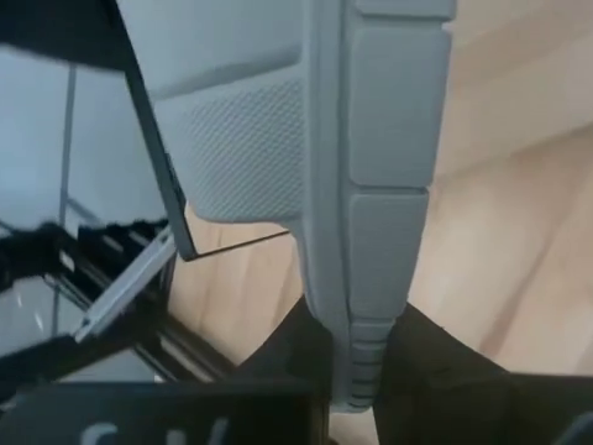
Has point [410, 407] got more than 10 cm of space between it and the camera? Nope.
